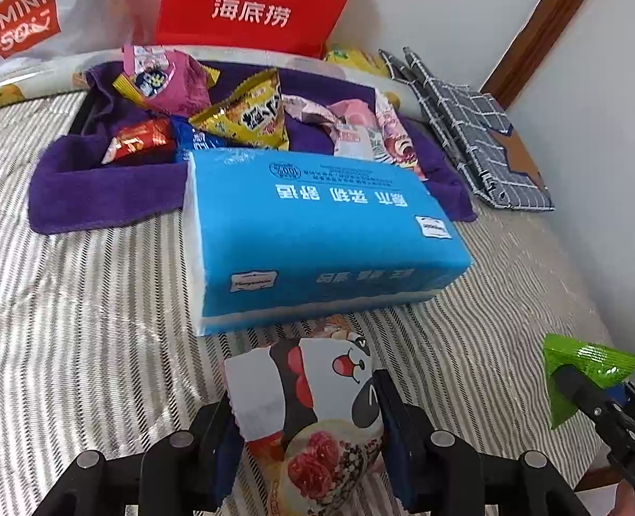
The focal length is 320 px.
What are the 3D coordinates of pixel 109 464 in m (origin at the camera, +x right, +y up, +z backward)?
(-0.056, -0.053, -0.060)

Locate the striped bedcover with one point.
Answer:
(27, 325)

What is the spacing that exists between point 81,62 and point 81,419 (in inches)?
13.58

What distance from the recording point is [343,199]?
16.3 centimetres

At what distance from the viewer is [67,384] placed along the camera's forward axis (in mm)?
112

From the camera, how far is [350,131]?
11.57 inches

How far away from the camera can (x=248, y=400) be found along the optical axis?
79mm

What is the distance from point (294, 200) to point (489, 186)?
1.038ft

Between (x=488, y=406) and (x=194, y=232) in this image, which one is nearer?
(x=194, y=232)

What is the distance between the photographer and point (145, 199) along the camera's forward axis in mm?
172

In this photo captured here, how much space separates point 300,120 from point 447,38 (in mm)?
455

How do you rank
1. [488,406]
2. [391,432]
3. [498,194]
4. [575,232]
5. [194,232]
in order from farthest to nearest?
[575,232] > [498,194] > [488,406] > [194,232] > [391,432]

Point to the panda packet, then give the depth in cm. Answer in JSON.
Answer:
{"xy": [317, 425], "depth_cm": 7.6}

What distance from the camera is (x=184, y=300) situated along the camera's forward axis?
0.542ft

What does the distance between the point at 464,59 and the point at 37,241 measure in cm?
76.4

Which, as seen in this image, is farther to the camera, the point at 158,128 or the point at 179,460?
the point at 158,128

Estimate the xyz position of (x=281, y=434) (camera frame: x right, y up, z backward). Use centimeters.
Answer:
(-0.9, -4.5, -7.4)

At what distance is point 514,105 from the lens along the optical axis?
596 mm

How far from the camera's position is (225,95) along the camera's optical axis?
30.7cm

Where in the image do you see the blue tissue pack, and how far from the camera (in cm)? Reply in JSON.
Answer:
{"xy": [321, 235], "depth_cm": 14.3}

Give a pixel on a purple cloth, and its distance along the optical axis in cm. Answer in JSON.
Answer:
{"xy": [106, 188], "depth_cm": 15.5}
